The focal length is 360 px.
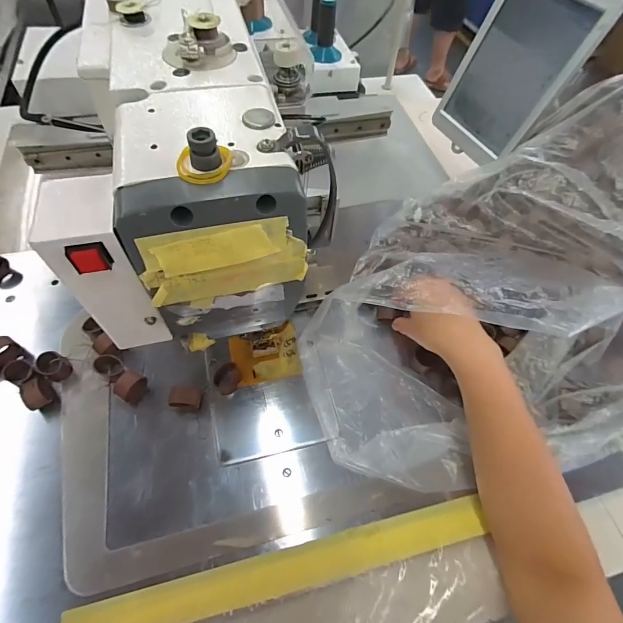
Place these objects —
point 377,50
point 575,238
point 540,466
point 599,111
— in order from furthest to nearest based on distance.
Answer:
point 377,50
point 599,111
point 575,238
point 540,466

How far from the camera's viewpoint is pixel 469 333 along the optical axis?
0.339 metres

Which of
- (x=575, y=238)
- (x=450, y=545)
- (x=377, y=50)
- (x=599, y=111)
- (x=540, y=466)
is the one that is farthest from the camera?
(x=377, y=50)

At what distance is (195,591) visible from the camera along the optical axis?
0.315m

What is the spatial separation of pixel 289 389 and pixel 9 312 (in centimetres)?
36.3

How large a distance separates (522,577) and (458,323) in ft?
0.699

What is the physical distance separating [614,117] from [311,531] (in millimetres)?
572

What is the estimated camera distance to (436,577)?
326 millimetres

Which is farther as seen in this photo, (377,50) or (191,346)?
(377,50)

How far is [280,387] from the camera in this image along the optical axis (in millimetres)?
415

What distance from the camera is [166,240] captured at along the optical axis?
21.1 cm

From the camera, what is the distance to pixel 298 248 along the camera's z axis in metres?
0.244

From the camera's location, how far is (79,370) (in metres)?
0.410

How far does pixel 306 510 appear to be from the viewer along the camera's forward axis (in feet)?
1.155

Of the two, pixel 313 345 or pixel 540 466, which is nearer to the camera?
pixel 540 466

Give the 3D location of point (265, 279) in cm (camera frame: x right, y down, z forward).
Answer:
(-3.2, -2.3, 25.8)

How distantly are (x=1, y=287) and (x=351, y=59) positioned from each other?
2.376ft

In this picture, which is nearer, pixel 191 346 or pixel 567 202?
pixel 191 346

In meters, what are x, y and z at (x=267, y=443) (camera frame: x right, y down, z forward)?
(-0.046, 0.138, 0.381)

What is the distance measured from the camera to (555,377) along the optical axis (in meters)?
0.385

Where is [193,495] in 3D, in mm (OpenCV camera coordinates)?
(-114, 177, 352)

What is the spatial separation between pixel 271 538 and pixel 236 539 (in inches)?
1.29

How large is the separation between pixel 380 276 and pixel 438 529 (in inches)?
9.77
